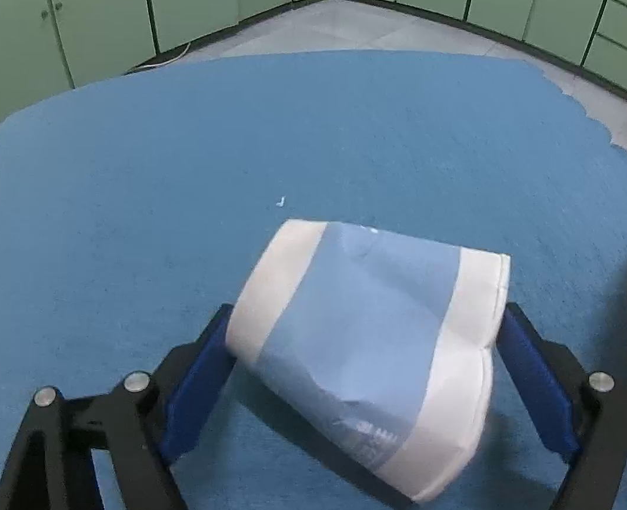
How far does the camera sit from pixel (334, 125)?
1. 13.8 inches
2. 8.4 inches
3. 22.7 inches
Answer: 2.
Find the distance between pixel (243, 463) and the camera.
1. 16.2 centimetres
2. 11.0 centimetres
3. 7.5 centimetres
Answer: 2.
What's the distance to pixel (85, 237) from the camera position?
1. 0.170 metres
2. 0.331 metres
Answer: 1.
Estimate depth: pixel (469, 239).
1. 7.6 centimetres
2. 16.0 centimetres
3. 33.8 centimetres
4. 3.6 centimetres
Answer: 2.
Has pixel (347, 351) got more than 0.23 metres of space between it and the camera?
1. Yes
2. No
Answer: 2.
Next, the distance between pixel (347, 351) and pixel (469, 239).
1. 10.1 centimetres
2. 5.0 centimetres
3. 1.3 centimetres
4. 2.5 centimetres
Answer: 1.
